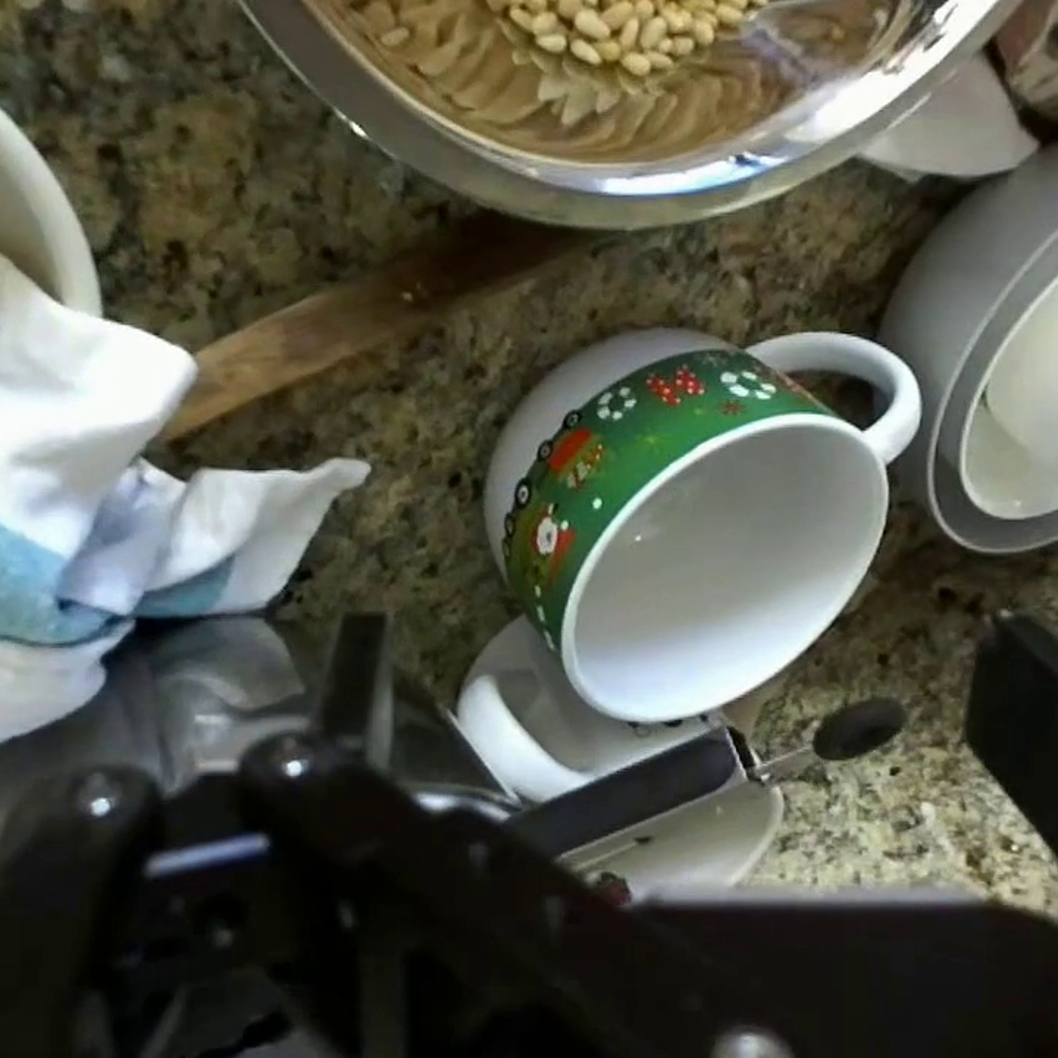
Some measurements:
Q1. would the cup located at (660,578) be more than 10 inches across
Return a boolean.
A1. False

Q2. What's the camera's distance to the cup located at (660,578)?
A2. Estimated at 0.393 meters.

